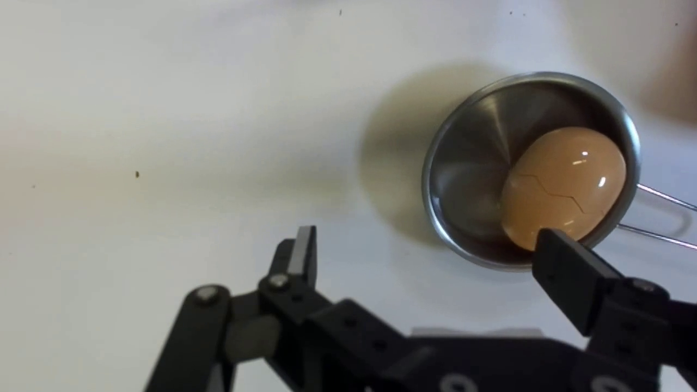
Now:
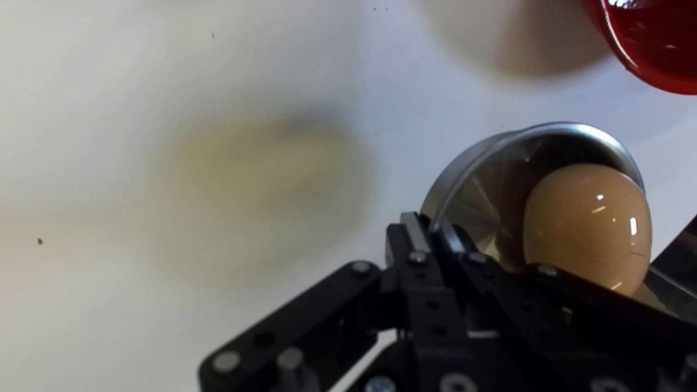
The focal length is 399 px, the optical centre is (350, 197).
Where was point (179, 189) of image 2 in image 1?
[270, 152]
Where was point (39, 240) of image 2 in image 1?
[137, 174]
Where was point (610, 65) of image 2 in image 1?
out of view
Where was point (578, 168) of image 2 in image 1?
moved
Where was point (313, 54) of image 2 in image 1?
[435, 44]
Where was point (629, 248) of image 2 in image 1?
moved
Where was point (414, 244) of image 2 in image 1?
on the gripper
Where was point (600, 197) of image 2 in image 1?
moved
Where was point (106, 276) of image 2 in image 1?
[183, 220]
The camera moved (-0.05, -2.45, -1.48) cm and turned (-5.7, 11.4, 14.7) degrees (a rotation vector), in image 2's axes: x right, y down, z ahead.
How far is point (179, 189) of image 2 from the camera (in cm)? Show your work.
Match in image 1: (270, 152)
Lens distortion: small
Without the rotation = (270, 152) rotated by (5.7, -11.4, -14.7) degrees = (167, 142)
Disparity in y = 142 − 189 = -47 px
Pixels from centre = 142 − 197 = -55 px
Depth = (focal length × move down − pixels from centre × move ahead) ÷ disparity = (399 × (-2.45) − (-55) × (-1.48)) ÷ (-47) = (-977.55 − 81.4) ÷ (-47) = -1058.95 ÷ (-47) = 22.5 cm
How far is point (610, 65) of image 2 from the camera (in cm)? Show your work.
Match in image 1: out of view, so can't triangulate
Depth ≈ 23.9 cm
